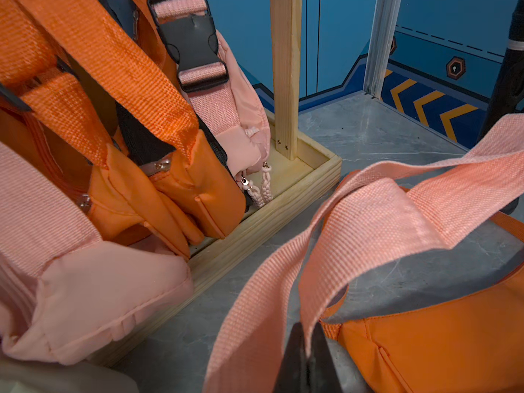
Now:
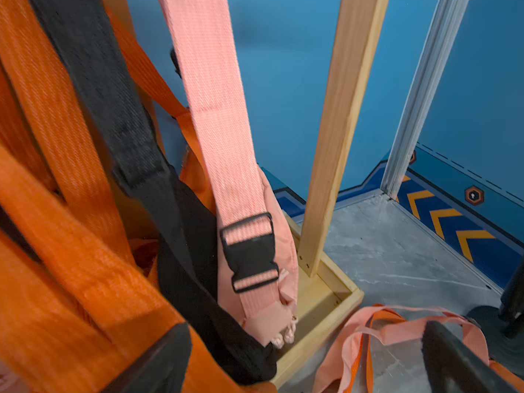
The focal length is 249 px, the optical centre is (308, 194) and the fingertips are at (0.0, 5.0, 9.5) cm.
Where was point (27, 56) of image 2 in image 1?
out of view
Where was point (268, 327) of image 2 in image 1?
[234, 155]
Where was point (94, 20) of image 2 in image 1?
out of view
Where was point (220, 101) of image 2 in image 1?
out of view
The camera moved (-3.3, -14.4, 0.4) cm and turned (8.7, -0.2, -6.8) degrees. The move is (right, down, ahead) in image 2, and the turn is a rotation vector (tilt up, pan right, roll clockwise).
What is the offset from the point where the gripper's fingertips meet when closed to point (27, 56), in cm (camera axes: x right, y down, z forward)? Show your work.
Same point in image 1: out of view, so can't triangulate
Estimated depth ≈ 12.2 cm
Right of the camera ≈ -13.8 cm
Down from the camera ≈ -6.4 cm
From the fingertips = (right, down, depth) - fingertips = (-13.8, -6.4, 12.2) - (0.0, 5.0, 9.5) = (-13.8, -11.4, 2.7) cm
Between the fingers? no
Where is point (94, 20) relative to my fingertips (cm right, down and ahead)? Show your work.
Same point in image 1: out of view, so can't triangulate
Estimated depth ≈ 11.8 cm
Right of the camera ≈ -10.2 cm
Down from the camera ≈ -7.8 cm
From the fingertips = (right, down, depth) - fingertips = (-10.2, -7.8, 11.8) - (0.0, 5.0, 9.5) = (-10.2, -12.8, 2.3) cm
Between the fingers? no
